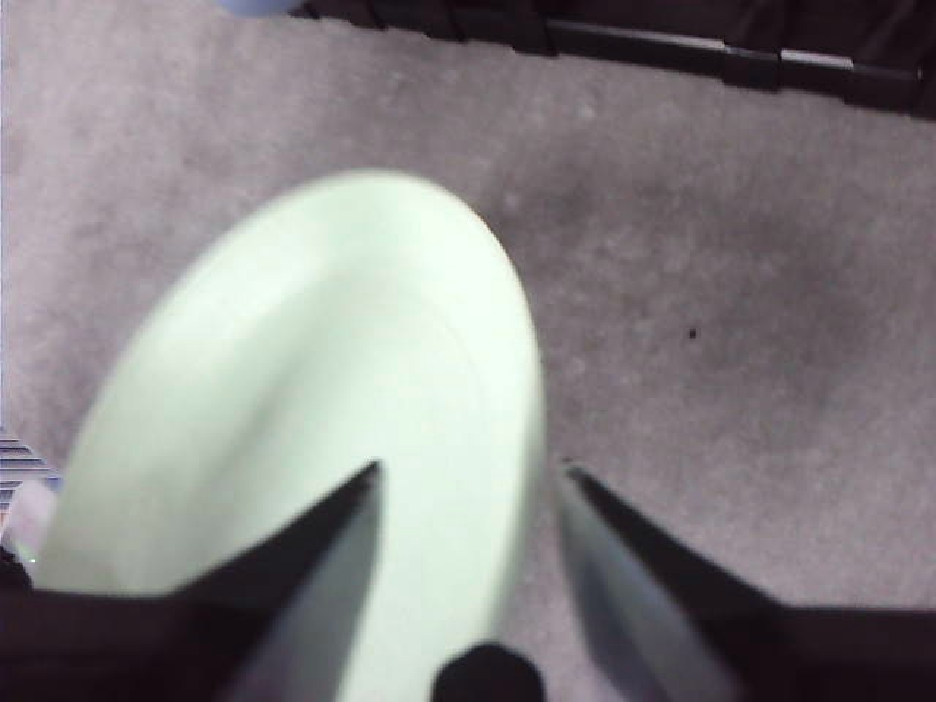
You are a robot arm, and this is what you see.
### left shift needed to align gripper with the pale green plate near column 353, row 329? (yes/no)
Yes

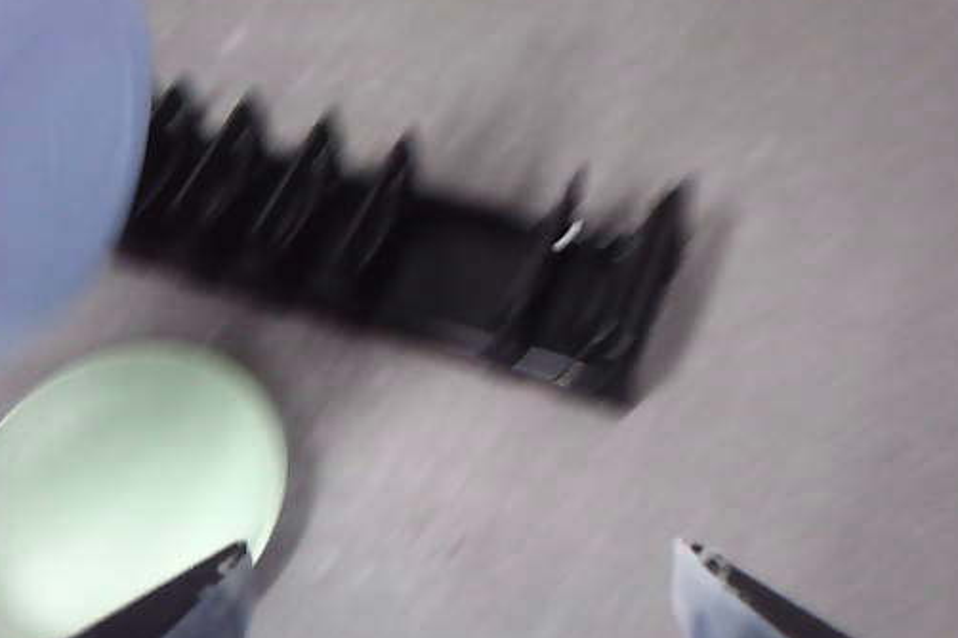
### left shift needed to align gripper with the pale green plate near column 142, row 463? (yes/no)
Yes

